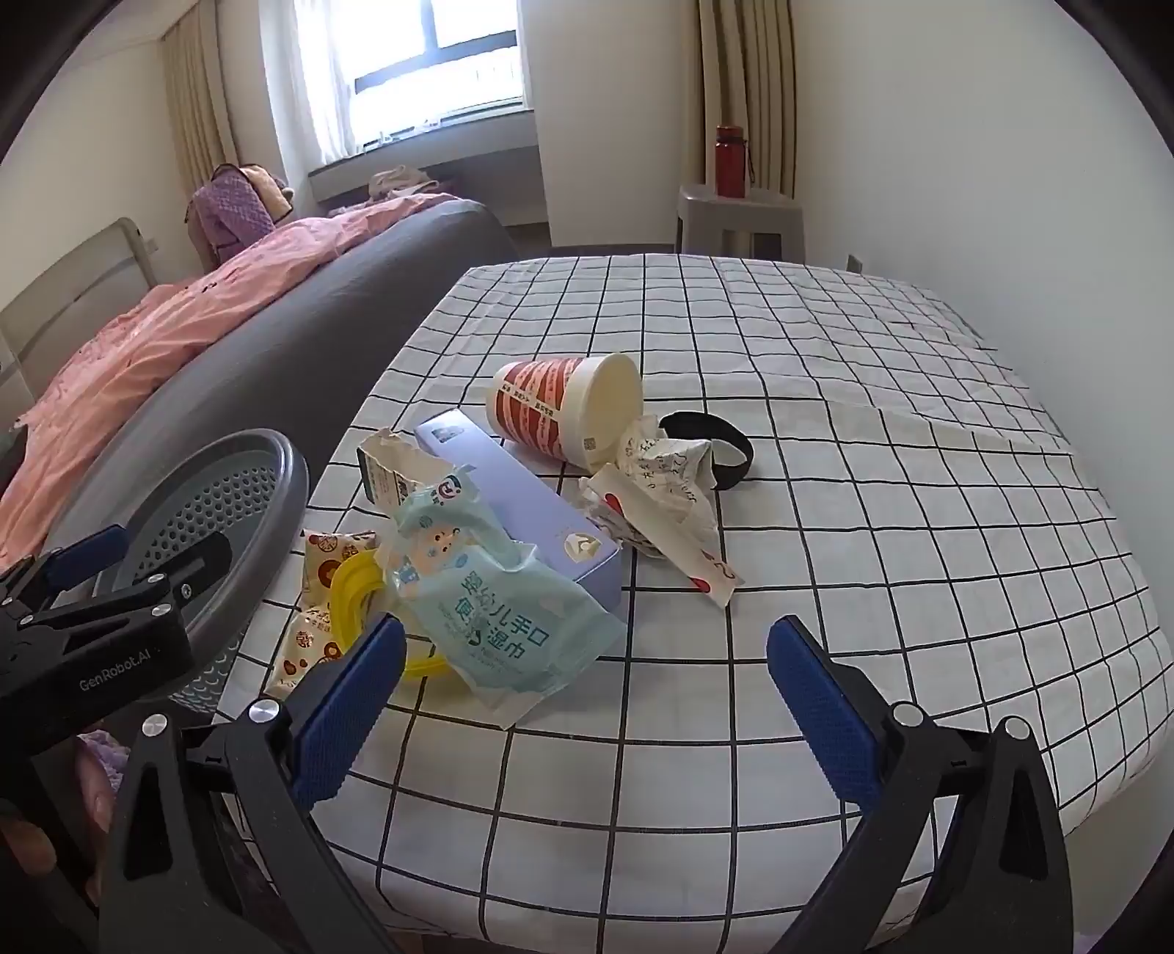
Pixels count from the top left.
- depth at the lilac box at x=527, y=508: 0.20m.
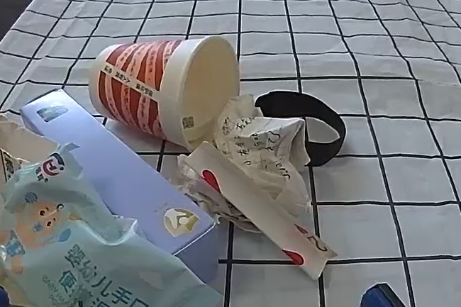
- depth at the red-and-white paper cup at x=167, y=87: 0.24m.
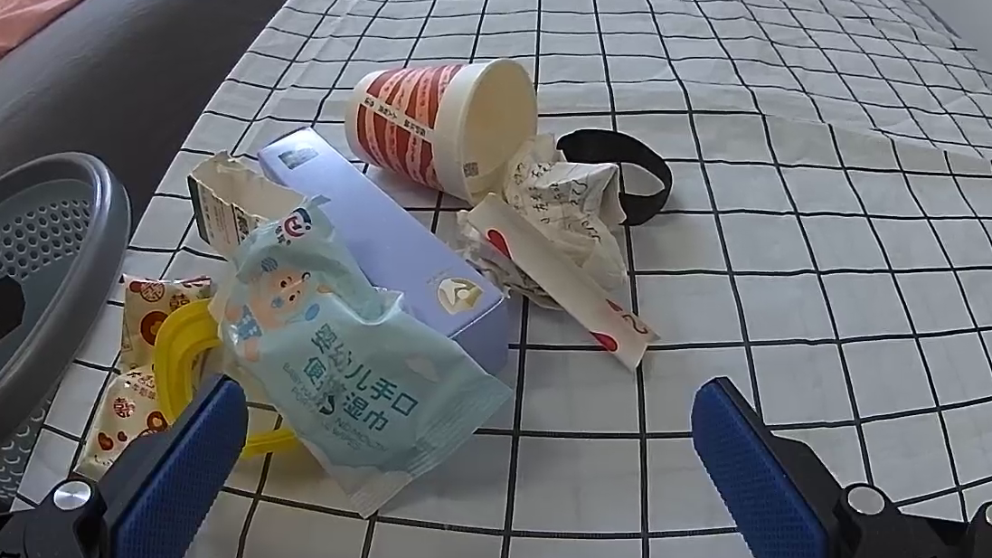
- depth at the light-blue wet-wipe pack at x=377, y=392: 0.16m.
